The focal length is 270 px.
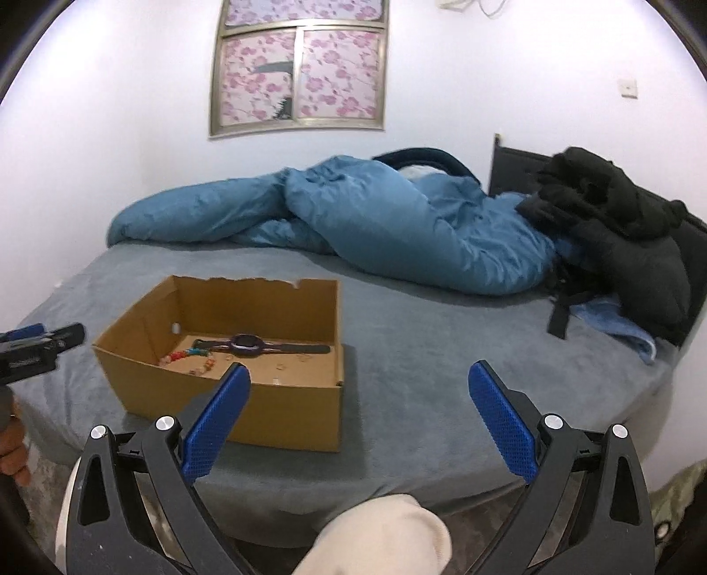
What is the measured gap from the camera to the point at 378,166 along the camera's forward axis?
2.205ft

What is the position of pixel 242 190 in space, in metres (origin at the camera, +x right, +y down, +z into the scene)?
(-0.378, -0.321, 0.760)

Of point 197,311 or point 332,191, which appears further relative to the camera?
point 332,191

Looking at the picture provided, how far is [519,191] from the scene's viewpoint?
1208 mm

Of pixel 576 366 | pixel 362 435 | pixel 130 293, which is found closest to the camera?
pixel 362 435

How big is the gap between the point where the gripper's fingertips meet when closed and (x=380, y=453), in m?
0.189

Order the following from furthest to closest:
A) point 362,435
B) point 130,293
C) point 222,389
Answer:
point 130,293, point 362,435, point 222,389

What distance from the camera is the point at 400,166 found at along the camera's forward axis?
93.3 cm

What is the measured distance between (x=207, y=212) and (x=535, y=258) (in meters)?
0.965

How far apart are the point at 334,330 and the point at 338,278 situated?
0.246 metres

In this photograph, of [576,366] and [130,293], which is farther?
[130,293]

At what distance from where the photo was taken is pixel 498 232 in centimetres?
68.8

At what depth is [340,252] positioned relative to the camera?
666mm

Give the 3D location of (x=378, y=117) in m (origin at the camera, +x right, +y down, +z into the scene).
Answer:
(0.134, -1.347, 1.791)

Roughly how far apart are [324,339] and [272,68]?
2217 mm

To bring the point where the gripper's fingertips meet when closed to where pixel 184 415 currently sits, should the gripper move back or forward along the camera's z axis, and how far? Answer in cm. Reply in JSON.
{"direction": "back", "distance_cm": 6.3}

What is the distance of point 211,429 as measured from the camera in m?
0.070

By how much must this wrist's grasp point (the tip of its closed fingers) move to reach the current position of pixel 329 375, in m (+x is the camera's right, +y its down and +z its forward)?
(-0.046, 0.081, 0.237)

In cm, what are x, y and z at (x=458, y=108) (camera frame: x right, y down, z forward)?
(76.5, -144.3, 167.5)

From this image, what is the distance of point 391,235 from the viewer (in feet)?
1.818

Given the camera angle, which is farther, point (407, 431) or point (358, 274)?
point (358, 274)

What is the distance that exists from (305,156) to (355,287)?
1.625 m

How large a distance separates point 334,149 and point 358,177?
1442mm

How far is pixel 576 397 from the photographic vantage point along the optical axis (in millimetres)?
310

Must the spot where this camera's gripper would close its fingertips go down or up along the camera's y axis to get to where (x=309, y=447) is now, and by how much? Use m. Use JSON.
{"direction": "down", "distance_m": 0.127}

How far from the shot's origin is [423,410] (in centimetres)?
31.5

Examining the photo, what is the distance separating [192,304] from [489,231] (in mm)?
760
